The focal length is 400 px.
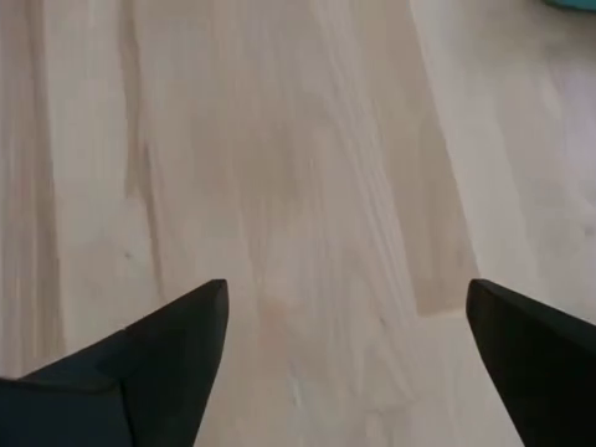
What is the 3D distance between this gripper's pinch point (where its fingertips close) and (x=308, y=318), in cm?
11.6

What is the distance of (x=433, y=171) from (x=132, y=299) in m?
0.194

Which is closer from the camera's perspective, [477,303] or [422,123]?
[477,303]

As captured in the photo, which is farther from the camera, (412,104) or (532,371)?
(412,104)

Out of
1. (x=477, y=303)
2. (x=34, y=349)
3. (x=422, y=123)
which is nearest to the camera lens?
(x=477, y=303)

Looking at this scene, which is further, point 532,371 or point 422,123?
point 422,123

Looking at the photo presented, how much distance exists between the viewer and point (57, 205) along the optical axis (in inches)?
8.06

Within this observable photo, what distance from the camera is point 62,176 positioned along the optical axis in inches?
8.20

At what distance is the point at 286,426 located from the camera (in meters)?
0.205

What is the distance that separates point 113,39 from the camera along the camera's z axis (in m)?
0.231

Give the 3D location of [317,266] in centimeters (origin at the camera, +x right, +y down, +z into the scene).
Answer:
(1.1, 2.4, 22.8)

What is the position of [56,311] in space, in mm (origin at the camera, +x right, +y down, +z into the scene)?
(-115, 42, 194)

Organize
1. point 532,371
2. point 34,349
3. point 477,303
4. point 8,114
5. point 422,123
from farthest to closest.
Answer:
point 422,123, point 8,114, point 34,349, point 477,303, point 532,371

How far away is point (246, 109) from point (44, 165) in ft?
0.363

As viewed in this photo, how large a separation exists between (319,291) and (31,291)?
143mm

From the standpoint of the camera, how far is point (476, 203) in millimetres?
261

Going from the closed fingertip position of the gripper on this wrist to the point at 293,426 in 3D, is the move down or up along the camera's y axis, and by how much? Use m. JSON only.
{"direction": "down", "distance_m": 0.086}

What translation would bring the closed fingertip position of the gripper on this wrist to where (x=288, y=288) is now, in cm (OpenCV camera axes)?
(-1.9, 1.7, 11.3)

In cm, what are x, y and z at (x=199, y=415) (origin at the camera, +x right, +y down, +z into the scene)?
(-2.1, 4.2, 8.8)

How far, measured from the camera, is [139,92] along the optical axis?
0.745 feet

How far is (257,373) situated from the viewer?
0.683 ft

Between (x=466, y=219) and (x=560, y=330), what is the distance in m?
0.195

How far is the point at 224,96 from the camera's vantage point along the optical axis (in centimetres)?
23.8

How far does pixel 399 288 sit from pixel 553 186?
0.144m

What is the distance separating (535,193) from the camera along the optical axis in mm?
274

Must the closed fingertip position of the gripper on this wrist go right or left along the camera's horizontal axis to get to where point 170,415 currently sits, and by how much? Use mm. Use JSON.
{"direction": "left", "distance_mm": 37}

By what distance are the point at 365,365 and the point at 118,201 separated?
159 millimetres
